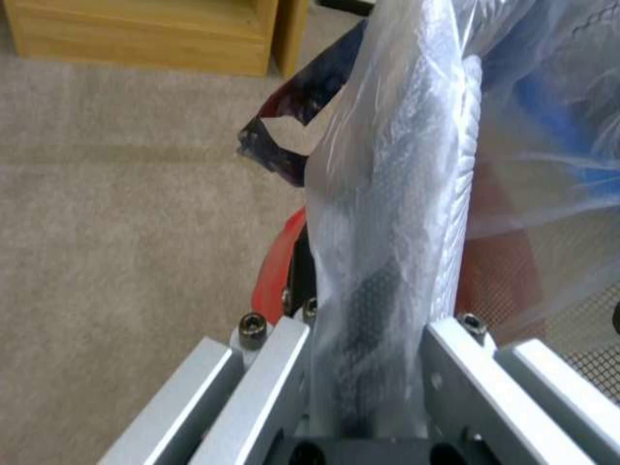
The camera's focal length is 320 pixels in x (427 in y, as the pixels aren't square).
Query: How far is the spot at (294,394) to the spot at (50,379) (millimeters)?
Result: 498
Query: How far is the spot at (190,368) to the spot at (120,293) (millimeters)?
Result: 512
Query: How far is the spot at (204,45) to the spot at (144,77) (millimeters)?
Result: 169
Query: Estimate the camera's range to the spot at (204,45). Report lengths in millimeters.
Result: 851
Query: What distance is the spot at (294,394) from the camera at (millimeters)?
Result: 80
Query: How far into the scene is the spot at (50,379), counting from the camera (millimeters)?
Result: 419
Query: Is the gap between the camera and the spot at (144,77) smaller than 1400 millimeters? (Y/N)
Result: Y
